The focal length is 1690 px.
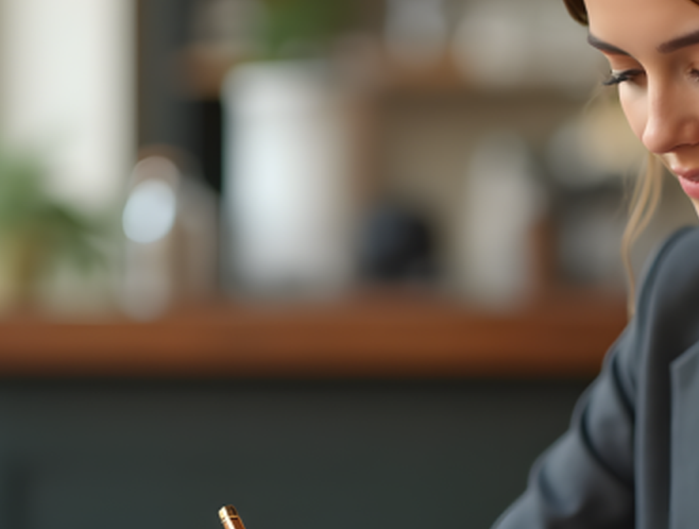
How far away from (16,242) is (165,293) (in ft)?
0.89

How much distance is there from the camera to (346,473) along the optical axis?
103 inches

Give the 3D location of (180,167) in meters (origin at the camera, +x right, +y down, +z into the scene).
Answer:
(-0.51, -0.29, 5.18)

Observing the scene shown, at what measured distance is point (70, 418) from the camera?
274cm

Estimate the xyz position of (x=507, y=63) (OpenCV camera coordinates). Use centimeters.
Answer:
(47, -60, 504)

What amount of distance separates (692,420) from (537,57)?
370 centimetres

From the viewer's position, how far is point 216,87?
519 centimetres

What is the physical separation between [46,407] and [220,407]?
11.6 inches

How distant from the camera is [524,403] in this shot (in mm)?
2541

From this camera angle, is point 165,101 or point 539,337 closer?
point 539,337

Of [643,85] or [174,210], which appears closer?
[643,85]

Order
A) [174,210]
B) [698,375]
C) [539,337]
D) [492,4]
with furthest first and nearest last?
1. [492,4]
2. [174,210]
3. [539,337]
4. [698,375]

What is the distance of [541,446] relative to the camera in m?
2.54

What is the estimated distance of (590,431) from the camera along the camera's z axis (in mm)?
1542

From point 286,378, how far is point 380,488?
0.23 meters

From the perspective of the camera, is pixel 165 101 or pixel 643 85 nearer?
pixel 643 85

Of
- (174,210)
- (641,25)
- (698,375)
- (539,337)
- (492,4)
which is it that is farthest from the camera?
(492,4)

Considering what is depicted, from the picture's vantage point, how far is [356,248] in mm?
3991

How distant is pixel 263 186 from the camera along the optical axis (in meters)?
3.51

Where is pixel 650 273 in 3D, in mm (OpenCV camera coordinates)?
(283, 8, 1568)

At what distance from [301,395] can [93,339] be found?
1.11 feet

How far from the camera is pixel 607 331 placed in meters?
2.43

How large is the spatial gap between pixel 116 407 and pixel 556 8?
107 inches
